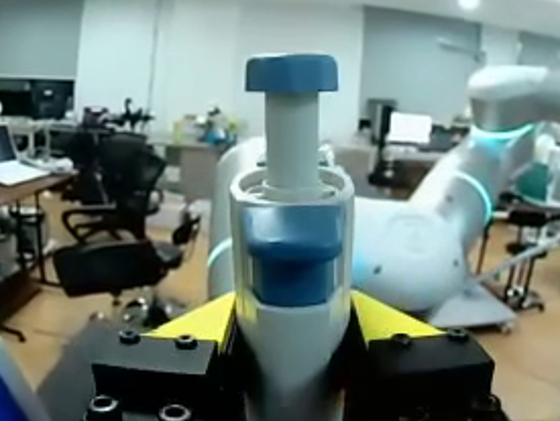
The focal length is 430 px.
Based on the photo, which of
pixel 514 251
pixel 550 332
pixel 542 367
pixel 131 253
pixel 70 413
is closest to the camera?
pixel 70 413

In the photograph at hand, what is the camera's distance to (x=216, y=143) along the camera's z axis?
3.961 metres

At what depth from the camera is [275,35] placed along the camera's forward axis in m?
4.969

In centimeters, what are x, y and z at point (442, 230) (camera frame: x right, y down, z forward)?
(13.4, 2.0, 34.1)

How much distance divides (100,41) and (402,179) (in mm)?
4149

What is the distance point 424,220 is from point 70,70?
5.783 meters

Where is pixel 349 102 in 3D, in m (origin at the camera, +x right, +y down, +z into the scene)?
(0.874, -1.343, 5.267)

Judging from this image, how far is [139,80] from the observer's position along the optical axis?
16.667 feet

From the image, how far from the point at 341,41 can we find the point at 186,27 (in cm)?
193.9

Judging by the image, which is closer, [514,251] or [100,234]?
[514,251]

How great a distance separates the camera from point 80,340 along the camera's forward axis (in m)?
0.686

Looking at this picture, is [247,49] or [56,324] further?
[247,49]

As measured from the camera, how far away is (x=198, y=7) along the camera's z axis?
474.5 centimetres

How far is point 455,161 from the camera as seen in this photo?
1.813ft

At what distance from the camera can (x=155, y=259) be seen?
1736 mm

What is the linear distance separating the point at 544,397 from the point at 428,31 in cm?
487.9

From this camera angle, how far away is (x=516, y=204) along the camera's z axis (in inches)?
93.52

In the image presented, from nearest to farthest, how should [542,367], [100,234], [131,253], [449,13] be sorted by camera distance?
[131,253], [542,367], [100,234], [449,13]

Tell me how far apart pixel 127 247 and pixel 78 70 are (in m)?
4.362

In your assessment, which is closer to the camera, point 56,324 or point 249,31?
point 56,324

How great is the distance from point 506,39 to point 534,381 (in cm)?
513.5

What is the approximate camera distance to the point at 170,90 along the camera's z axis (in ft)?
16.286

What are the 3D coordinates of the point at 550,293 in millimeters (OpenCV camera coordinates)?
(1977, 704, 2729)
